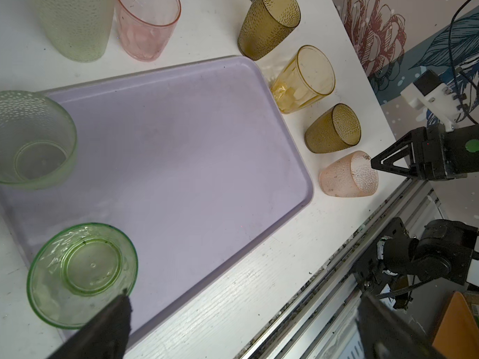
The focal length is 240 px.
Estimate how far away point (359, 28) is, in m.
0.658
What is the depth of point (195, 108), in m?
0.352
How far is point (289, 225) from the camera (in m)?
0.393
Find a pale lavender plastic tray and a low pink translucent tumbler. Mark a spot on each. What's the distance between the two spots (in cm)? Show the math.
Pale lavender plastic tray: at (190, 172), depth ≈ 32.7 cm
Low pink translucent tumbler: at (149, 1), depth ≈ 31.1 cm
Difference across the image ≈ 21.8 cm
Depth difference = 32.7 − 31.1 = 1.6 cm
Total distance = √(difference across the image² + depth difference²) = √(21.8² + 1.6²) = 21.9 cm
